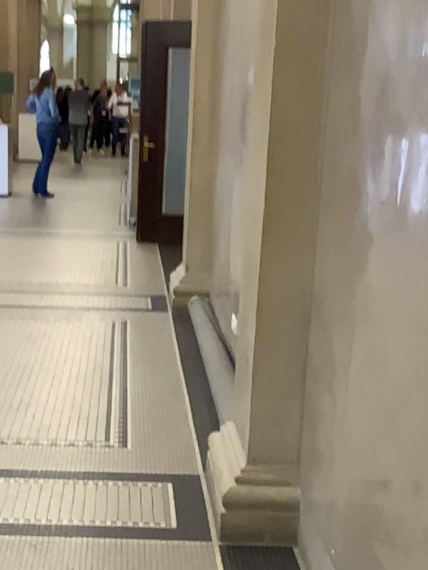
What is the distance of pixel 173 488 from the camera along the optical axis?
4.19 m

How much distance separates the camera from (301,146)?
373 centimetres

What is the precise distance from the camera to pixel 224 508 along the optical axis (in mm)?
4026

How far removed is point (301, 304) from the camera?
3.75 meters

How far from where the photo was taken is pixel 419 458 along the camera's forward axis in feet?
7.81

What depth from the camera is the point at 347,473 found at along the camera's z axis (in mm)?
3048
